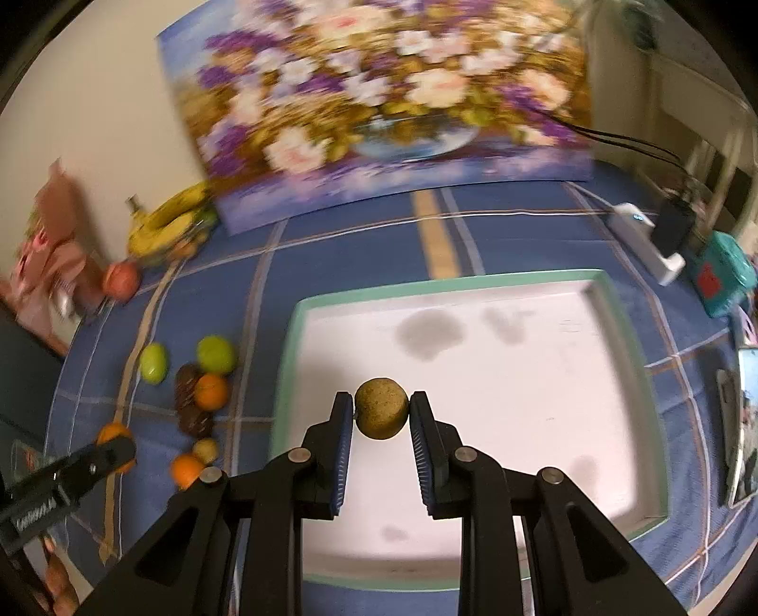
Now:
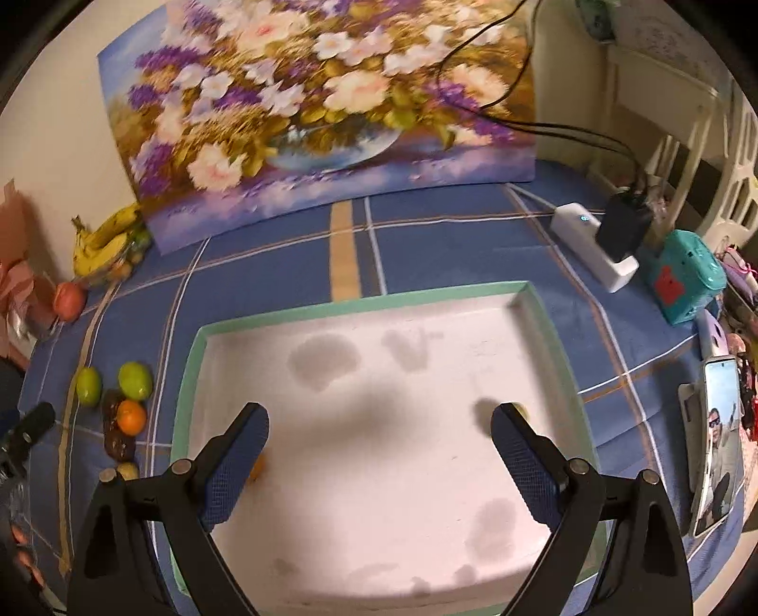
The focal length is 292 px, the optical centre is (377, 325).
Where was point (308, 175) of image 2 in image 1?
[390, 163]
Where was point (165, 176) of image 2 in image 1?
[240, 156]
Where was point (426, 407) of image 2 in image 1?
[525, 375]
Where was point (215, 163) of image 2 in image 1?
[296, 146]
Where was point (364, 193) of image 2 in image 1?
[443, 183]
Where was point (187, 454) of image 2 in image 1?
[291, 430]
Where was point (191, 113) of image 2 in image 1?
[271, 96]
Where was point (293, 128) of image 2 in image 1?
[377, 118]
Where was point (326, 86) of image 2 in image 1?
[408, 81]
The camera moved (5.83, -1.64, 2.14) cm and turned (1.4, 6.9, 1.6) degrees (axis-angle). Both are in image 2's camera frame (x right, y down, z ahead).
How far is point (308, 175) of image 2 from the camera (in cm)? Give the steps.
Same point in image 1: (390, 163)
Lens distortion: too large to triangulate
Depth: about 32.8 cm
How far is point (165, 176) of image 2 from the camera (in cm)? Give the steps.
Same point in image 1: (240, 156)
Lens distortion: too large to triangulate
Depth: about 28.4 cm
